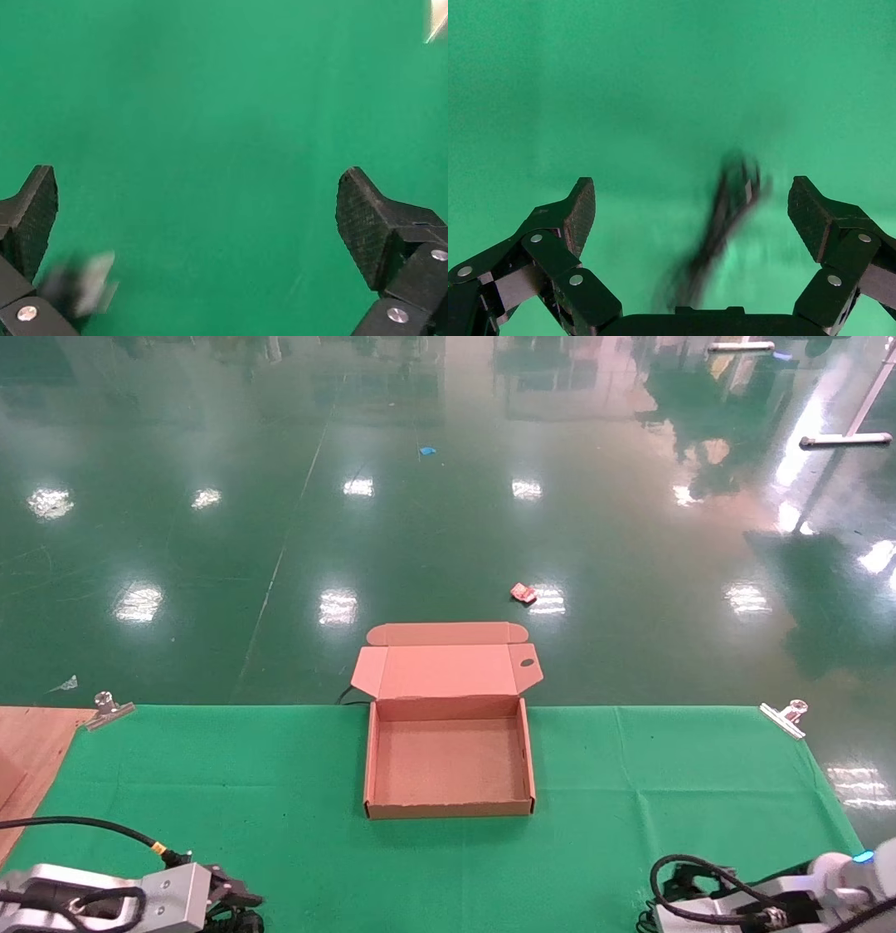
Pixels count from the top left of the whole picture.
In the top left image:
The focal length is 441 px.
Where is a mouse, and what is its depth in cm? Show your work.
Pixel: (79, 281)
Opposite edges: (63, 261), (110, 303)
Apparent size = sqrt((110 - 63)**2 + (303 - 261)**2) = 63 px
Real size ~ 3.8 cm
Depth = focal length * real size / apparent size = 441 * 3.8 / 63 = 26.6 cm
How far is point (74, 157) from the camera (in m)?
0.28
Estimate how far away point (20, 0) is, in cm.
29.5
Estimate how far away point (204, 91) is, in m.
0.29
